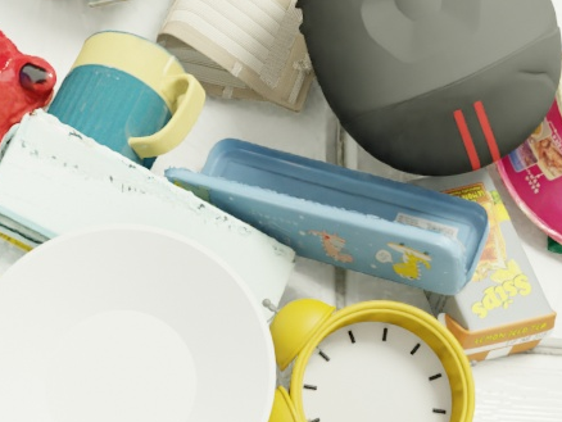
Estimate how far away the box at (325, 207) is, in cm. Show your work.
Opposite edges: (167, 170), (480, 256)
True size ≈ 21.4 cm
Apparent size = √((480 − 167)² + (256 − 170)²) = 325 px
Focal length ≈ 1180 px
Distance from the camera = focal length × true size / apparent size = 1180 × 21.4 / 325 = 77.7 cm
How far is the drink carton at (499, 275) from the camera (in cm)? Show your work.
Opposite edges: (432, 179), (513, 354)
True size ≈ 13.2 cm
Apparent size = √((513 − 432)² + (354 − 179)²) = 193 px
Distance from the camera = focal length × true size / apparent size = 1180 × 13.2 / 193 = 80.7 cm
